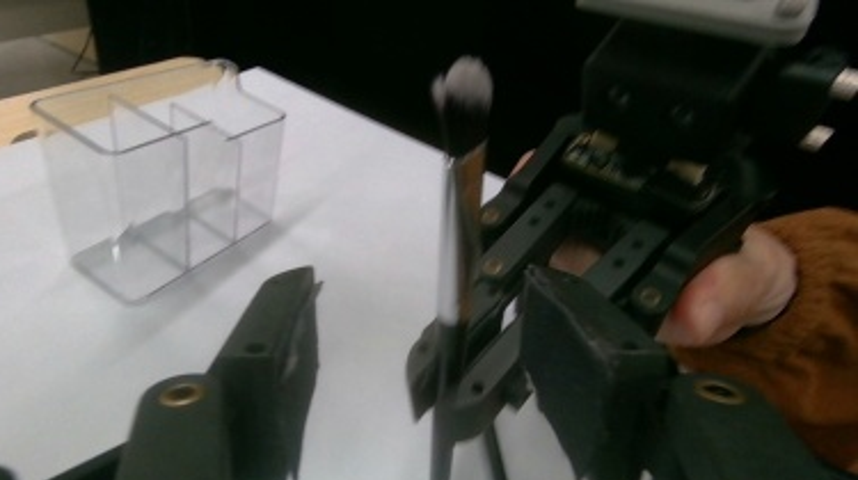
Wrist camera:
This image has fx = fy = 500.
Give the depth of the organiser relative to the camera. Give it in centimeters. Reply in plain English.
About 24.0 centimeters from the camera.
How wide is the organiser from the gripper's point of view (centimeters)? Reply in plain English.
13.4 centimeters
